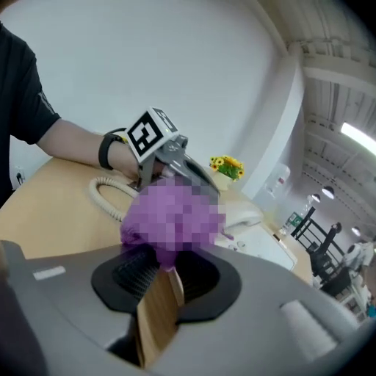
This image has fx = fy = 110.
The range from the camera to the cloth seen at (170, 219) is 8.0 centimeters.
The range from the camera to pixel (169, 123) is 17.9 centimeters.
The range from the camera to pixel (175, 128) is 19.7 centimeters.
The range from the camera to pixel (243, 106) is 91.7 centimeters.
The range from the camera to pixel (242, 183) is 118.0 centimeters.
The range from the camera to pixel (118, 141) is 19.7 centimeters.
